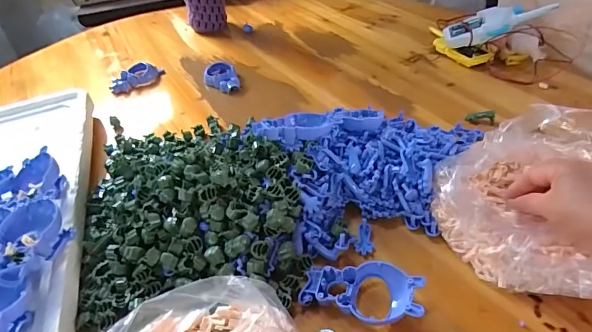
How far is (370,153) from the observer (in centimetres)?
46.3

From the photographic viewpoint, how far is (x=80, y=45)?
0.968 m

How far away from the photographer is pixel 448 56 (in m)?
0.724

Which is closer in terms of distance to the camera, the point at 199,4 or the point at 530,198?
the point at 530,198

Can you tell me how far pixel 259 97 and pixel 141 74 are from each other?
25.0cm

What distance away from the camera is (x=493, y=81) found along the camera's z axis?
2.189 ft

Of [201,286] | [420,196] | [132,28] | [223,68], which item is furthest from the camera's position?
[132,28]

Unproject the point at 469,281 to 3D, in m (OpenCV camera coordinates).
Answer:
(0.167, 0.111, 0.389)

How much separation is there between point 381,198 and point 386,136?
0.254 feet

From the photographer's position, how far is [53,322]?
34.7 centimetres

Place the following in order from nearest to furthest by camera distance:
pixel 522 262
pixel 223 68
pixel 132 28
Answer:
pixel 522 262
pixel 223 68
pixel 132 28

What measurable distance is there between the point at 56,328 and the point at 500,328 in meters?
0.381

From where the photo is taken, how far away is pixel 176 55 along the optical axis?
0.856 m

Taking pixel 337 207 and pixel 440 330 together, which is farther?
pixel 337 207

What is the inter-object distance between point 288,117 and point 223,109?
0.215 metres

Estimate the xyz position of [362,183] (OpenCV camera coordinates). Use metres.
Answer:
(0.074, 0.020, 0.449)

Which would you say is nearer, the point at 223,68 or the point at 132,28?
the point at 223,68

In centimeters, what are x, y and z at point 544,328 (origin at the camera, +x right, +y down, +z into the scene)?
(21.3, 14.0, 34.7)

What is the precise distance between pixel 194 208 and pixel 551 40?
664mm

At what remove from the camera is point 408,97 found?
2.158 ft

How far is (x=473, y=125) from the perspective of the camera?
1.885ft

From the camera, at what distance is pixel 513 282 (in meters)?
0.366

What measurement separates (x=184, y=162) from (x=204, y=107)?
254mm
